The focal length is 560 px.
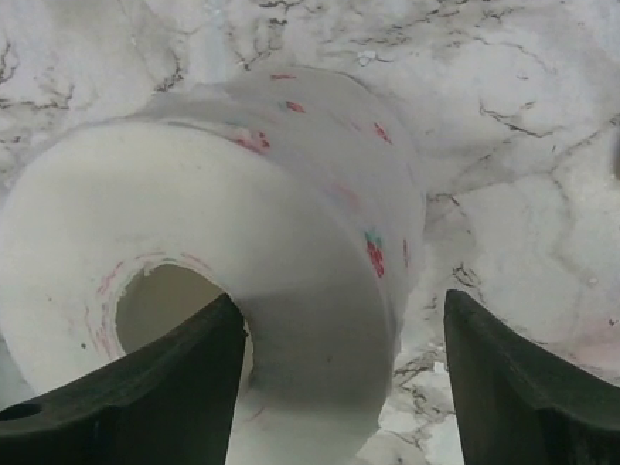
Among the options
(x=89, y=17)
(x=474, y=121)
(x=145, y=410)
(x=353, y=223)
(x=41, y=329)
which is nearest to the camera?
(x=145, y=410)

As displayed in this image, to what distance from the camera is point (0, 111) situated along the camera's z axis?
10.57 inches

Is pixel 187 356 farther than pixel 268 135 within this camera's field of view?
No

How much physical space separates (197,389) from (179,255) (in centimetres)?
3.6

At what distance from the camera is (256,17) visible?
22.3 centimetres

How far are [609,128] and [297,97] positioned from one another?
12.3 centimetres

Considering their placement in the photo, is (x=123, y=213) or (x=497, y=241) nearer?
(x=123, y=213)

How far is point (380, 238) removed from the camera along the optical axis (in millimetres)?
140

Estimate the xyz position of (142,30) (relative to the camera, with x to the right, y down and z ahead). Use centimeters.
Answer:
(-6.9, -8.4, 23.6)

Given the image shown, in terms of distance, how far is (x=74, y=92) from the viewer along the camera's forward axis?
0.838ft

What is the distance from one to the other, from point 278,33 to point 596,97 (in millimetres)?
126

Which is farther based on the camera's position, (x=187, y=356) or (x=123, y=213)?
(x=123, y=213)

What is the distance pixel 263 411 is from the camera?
0.482ft

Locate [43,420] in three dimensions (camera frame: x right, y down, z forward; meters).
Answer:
(-0.033, 0.024, 0.073)

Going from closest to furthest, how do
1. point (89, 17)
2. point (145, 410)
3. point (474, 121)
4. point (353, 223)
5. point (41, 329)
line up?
point (145, 410)
point (353, 223)
point (41, 329)
point (474, 121)
point (89, 17)

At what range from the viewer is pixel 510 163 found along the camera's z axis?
219 mm

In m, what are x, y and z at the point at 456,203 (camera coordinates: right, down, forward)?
(0.062, -0.012, 0.231)

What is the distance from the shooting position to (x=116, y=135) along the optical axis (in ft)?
0.41

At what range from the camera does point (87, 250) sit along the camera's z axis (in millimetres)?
141

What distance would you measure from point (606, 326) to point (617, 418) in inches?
7.88

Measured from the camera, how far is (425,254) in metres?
0.24

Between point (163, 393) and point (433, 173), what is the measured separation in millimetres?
163

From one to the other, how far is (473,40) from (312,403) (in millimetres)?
145
